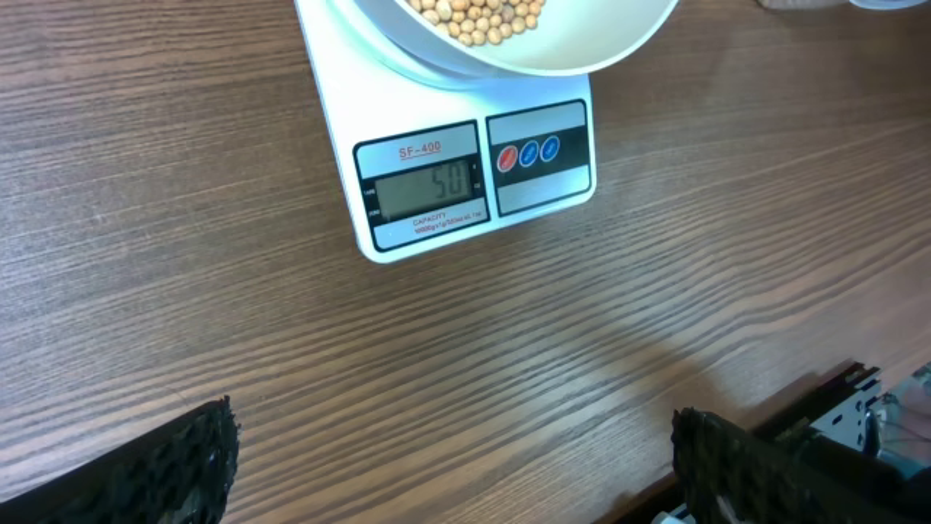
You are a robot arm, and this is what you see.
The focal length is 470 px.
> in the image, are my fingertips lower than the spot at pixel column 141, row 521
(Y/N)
N.
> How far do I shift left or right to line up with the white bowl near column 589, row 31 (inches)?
2.2in right.
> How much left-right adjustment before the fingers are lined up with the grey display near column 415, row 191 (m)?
0.026m left.
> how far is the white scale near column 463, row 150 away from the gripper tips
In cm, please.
17.9cm.
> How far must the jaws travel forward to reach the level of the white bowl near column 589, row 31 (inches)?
6.6in.
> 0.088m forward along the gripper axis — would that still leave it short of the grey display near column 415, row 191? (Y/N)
Y.
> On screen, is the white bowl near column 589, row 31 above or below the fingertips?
Above.
